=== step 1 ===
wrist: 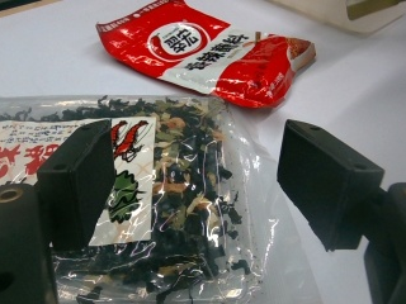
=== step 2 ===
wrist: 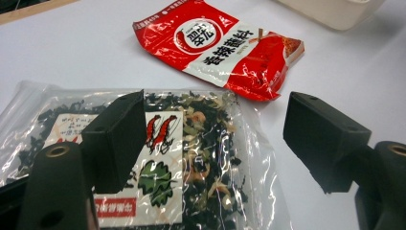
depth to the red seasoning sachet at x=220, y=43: 304 mm
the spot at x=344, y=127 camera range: 73 mm
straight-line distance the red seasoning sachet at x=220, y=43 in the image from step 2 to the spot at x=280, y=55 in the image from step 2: 89 mm
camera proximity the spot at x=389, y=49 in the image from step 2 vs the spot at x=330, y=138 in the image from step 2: the spot at x=330, y=138 in the image from step 2
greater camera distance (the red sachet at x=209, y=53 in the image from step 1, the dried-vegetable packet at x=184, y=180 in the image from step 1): the red sachet
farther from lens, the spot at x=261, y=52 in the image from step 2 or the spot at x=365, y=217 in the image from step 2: the spot at x=261, y=52 in the image from step 2
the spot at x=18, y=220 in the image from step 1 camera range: 60 mm
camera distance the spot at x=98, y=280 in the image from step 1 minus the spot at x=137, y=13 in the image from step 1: -205 mm
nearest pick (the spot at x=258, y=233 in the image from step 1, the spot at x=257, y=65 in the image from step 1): the spot at x=258, y=233 in the image from step 1
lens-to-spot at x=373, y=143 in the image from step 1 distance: 238 mm
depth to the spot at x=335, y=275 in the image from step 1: 165 mm
